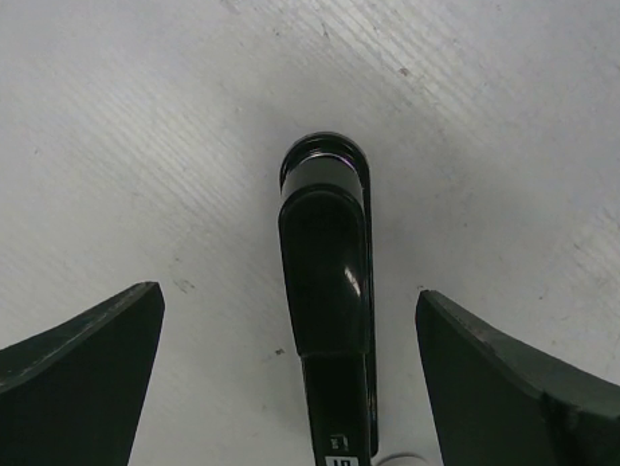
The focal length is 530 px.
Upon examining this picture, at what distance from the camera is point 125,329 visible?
4.78 inches

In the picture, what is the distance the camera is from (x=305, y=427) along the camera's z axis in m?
0.255

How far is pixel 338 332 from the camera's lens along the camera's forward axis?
7.12 inches

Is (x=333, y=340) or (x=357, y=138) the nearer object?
(x=333, y=340)

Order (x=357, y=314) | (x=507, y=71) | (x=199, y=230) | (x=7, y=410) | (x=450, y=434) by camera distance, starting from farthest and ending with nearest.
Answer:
(x=199, y=230), (x=507, y=71), (x=357, y=314), (x=450, y=434), (x=7, y=410)

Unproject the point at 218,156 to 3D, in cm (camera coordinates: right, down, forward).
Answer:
(-3.8, -3.2, 21.9)

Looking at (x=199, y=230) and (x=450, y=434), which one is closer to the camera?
(x=450, y=434)

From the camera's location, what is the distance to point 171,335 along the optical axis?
9.62 inches

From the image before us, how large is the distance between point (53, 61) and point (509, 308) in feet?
0.716

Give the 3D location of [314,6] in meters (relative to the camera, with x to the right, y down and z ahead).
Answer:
(0.002, -0.086, 0.201)

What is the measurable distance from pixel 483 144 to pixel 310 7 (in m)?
0.086

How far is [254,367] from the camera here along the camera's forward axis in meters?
0.247

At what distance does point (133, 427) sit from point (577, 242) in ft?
0.614

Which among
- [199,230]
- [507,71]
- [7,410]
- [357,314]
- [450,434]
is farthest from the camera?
[199,230]

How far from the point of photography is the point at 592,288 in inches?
8.94

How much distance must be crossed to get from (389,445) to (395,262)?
0.309 ft

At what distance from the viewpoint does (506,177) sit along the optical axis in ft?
0.707

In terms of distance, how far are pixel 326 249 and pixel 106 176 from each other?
112mm

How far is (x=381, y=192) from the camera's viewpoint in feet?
0.721

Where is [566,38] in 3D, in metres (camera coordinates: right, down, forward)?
(0.097, -0.073, 0.199)

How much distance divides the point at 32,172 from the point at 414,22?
170 millimetres

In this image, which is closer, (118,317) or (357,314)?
(118,317)

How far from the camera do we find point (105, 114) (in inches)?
8.53
